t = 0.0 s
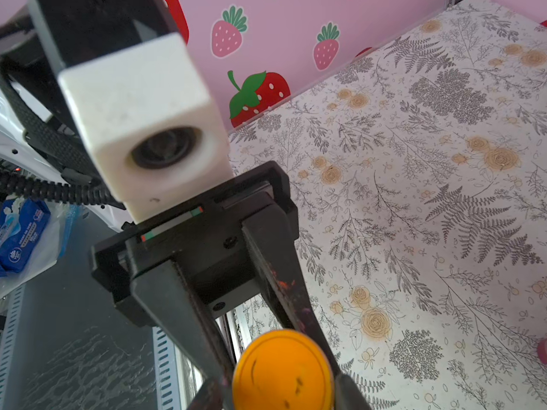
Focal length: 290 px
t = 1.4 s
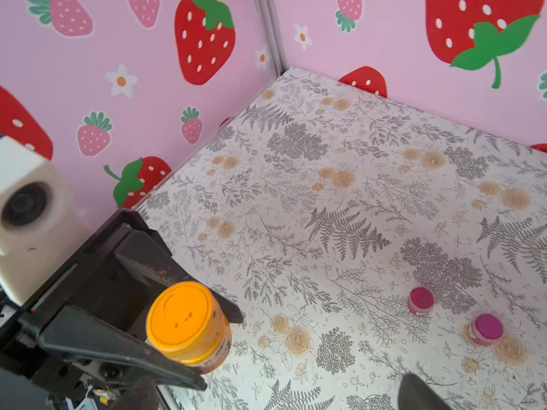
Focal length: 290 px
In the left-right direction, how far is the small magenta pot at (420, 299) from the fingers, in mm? right 208 millimeters
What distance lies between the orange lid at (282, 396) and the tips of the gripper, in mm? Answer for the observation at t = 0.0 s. approx. 12 millimeters
